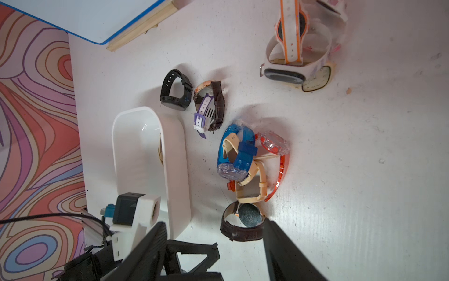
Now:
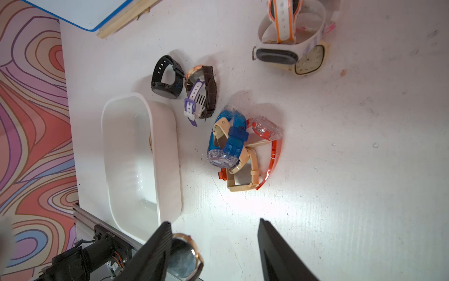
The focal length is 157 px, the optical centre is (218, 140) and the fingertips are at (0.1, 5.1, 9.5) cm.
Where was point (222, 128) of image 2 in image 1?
[232, 143]
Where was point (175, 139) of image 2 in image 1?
[184, 150]
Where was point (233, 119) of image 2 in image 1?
[242, 134]
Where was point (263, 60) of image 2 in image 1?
[270, 78]
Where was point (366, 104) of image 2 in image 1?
[372, 121]
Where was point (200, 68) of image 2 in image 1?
[209, 84]
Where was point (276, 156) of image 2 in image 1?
[284, 170]
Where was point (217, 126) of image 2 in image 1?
[226, 141]
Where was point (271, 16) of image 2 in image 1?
[279, 37]
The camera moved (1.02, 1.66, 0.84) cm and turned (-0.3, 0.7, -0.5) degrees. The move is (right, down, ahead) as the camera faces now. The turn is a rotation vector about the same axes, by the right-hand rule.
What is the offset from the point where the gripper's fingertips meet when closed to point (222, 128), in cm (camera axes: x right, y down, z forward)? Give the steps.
Match in image 1: (232, 143)
Lens distortion: small
Corrected for the turn = (232, 143) rotated by (0.3, -0.7, 0.5) degrees = (230, 142)
Parallax in y = 142 - 128 = 14 px
Pixels from centre = 142 - 140 = 2 px
Depth = (focal length * move down - pixels from centre * move ahead) / parallax = (157 * 1.66 - 2 * 0.84) / 14 = (260.62 - 1.68) / 14 = 258.94 / 14 = 18.5 cm
Right of the camera ≈ 0.6 cm
Down from the camera ≈ -1.3 cm
From the fingertips = (right, down, depth) - fingertips = (0.6, -1.3, 18.5) - (0.1, 5.1, 9.5) = (0.5, -6.4, 9.0) cm
Would the fingertips close on that exact spot? no
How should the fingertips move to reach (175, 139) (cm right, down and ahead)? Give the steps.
Match in image 1: (184, 150)
Lens distortion: small, but non-square pixels can throw off triangulation
Depth by eye ≈ 29.5 cm
Right of the camera ≈ -7.9 cm
Down from the camera ≈ -0.1 cm
From the fingertips = (right, down, depth) - fingertips = (-7.9, -0.1, 29.5) - (0.1, 5.1, 9.5) = (-8.0, -5.2, 20.0) cm
Would the fingertips close on that exact spot? no
